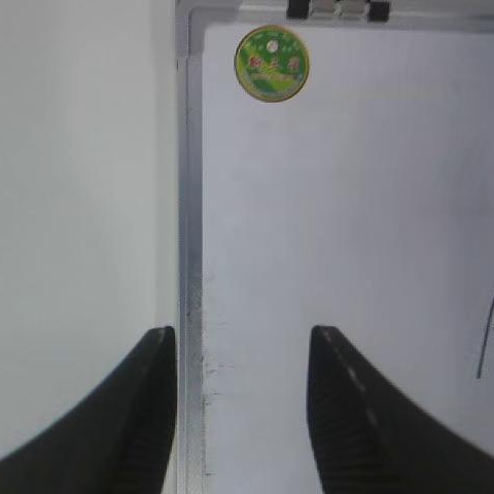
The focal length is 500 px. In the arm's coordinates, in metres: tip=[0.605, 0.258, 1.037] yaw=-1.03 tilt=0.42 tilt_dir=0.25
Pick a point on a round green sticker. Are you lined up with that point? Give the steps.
Round green sticker: at (271, 62)
Where the gripper would land: (194, 291)
Gap right in the picture ≈ 0.053 m
Gap up in the picture ≈ 0.165 m
Picture right, in the arm's axes = (cos(yaw), sin(yaw)) = (cos(-1.03), sin(-1.03)) = (0.515, -0.857)
Picture up, in the arm's axes = (-sin(yaw), cos(yaw)) = (0.857, 0.515)
Move = gap right · picture right + gap up · picture up = 0.053 · (0.515, -0.857) + 0.165 · (0.857, 0.515) = (0.169, 0.040) m
New position = tip + move = (0.605, 0.258) + (0.169, 0.040) = (0.774, 0.298) m
Length of the move = √(0.169² + 0.040²) = 0.174 m
Lined up (within 0.02 m)? 0.174 ≥ 0.02, so no
